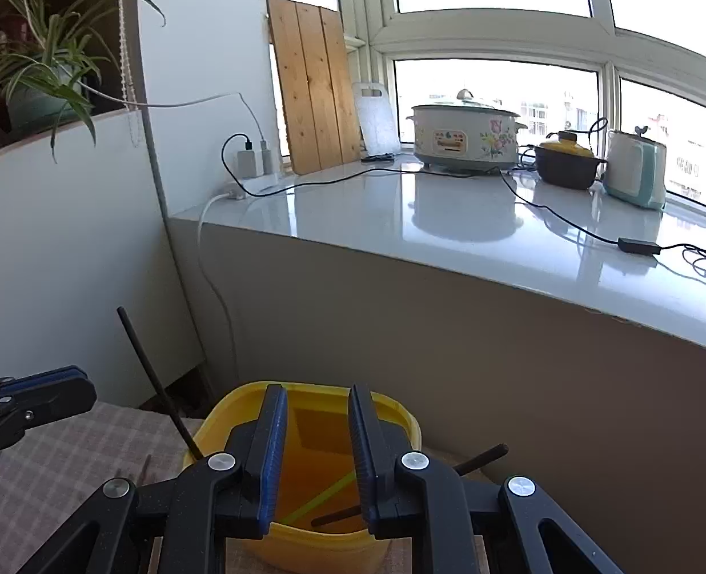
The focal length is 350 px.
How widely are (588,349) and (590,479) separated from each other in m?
0.17

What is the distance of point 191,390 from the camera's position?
715 mm

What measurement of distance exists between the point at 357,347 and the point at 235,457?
0.32 m

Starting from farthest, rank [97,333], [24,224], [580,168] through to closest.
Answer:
[580,168] > [97,333] > [24,224]

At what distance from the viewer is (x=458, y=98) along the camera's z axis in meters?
0.71

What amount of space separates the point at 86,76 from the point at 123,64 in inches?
2.86

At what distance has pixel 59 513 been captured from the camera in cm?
22.2

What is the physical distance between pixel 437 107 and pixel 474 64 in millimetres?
350

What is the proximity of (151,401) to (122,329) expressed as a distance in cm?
18.0

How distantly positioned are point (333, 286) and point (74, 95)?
0.34 m

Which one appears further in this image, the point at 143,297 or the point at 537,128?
the point at 537,128

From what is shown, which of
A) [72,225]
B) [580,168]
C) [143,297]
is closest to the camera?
[72,225]

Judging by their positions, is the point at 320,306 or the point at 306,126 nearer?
the point at 320,306

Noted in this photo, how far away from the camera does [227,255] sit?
47.3cm

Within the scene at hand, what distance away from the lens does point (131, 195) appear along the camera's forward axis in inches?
18.66

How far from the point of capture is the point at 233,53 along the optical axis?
1.781 ft

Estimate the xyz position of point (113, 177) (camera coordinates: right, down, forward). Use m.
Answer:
(-0.368, -0.178, 0.439)

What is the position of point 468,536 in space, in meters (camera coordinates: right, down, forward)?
(0.024, 0.047, 0.053)

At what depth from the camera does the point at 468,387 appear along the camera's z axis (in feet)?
1.08

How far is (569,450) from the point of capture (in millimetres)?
282

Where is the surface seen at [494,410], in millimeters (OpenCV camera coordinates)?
(146, 122, 321)

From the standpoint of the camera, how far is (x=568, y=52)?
63.1 cm

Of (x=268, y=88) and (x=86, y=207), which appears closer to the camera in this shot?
(x=86, y=207)
